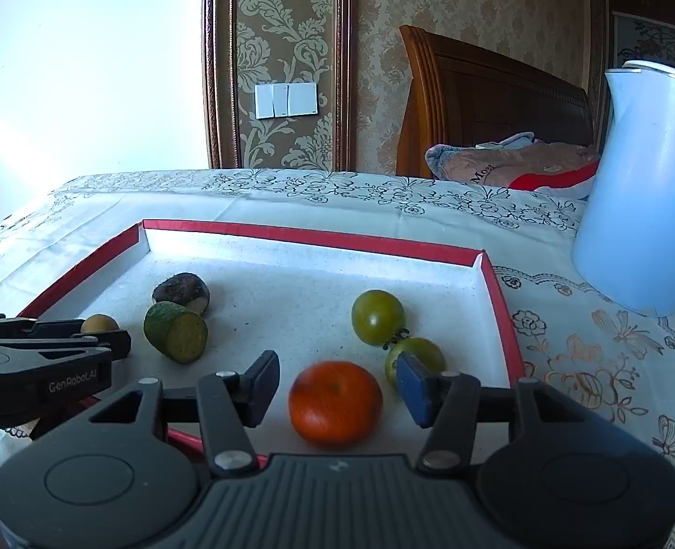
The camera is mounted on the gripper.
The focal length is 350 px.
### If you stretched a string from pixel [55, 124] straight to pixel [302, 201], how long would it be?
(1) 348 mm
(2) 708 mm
2

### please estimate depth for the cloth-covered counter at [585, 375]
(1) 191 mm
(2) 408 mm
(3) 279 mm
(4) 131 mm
1

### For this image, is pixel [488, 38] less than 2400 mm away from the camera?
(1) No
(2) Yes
2

